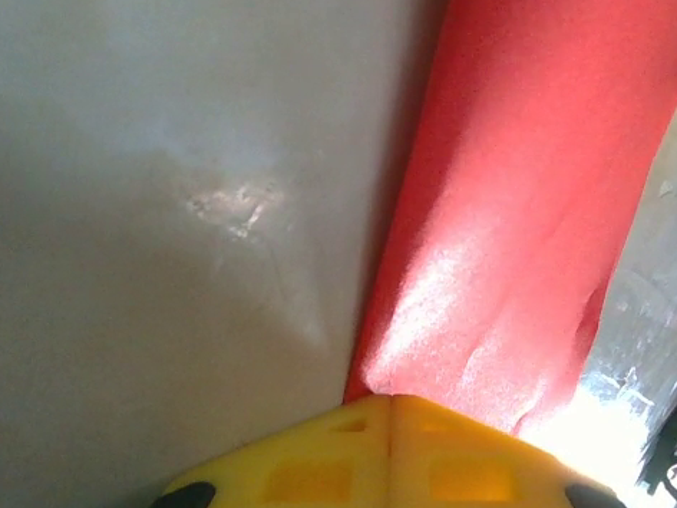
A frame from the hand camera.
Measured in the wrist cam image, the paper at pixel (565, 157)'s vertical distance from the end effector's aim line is 1.4 inches up.
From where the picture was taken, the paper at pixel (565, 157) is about 4.1 inches away.
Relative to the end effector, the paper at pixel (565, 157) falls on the right.
